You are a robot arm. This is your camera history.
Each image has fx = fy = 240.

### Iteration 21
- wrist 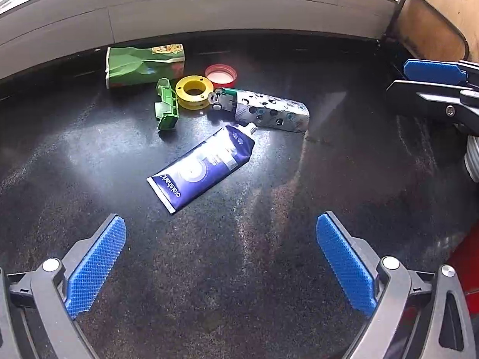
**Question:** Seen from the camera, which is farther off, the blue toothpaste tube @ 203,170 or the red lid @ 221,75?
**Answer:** the red lid

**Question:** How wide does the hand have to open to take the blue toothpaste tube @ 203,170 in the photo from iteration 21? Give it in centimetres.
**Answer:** 5.4 cm

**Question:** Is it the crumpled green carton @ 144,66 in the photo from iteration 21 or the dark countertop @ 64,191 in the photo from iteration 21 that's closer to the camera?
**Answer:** the dark countertop


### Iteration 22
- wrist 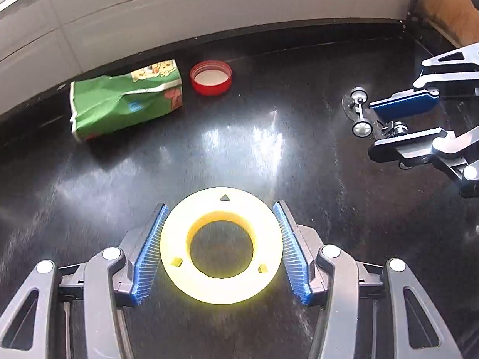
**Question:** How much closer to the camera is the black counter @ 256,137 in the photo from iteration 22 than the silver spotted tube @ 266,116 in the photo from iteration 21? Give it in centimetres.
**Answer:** 8.3 cm

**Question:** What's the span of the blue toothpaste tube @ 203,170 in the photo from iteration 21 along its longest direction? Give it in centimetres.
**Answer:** 14.4 cm

